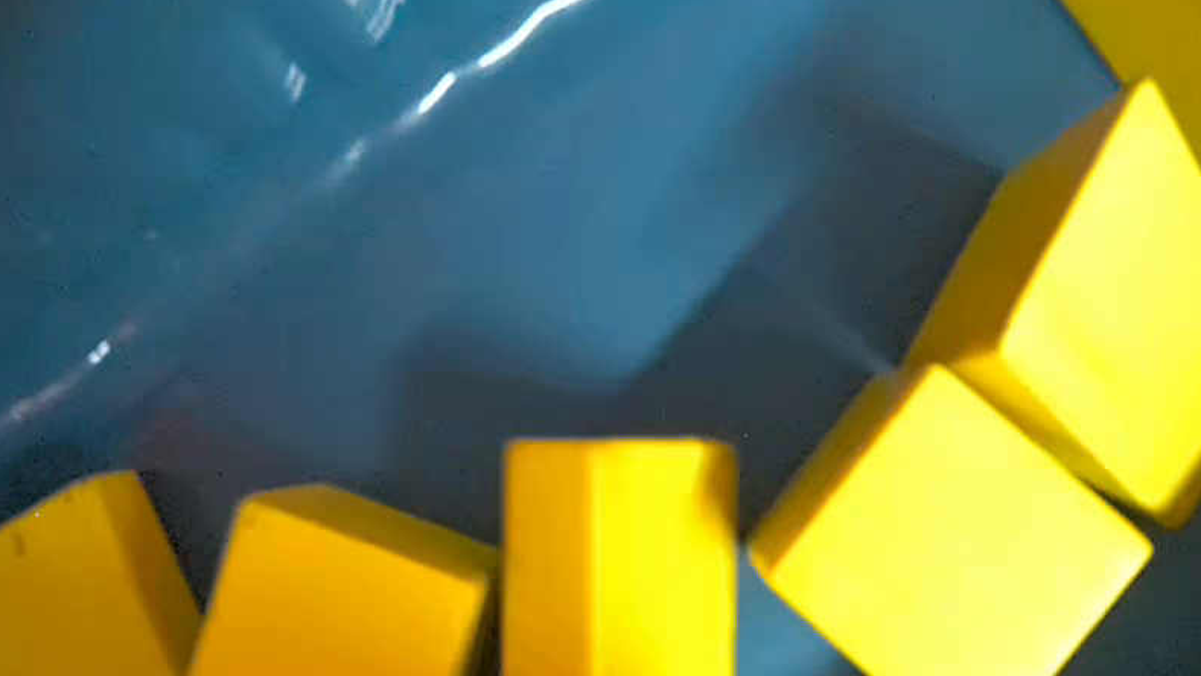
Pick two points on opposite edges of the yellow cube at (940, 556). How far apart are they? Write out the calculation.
Physical span ≈ 2.9 cm
Edges: (853, 661), (1034, 444)
Apparent span = sqrt((1034 - 853)^2 + (661 - 444)^2) = 283 px
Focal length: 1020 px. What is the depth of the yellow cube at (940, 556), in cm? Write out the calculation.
Depth = focal length * physical span / apparent span = 1020 * 2.9 / 283 = 10.5 cm
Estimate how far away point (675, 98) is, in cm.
14.4
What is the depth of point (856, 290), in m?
0.14
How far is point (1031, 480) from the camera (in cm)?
10.9
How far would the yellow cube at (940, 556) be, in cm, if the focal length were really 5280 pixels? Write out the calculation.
Depth = focal length * physical span / apparent span = 5280 * 2.9 / 283 = 54.1 cm
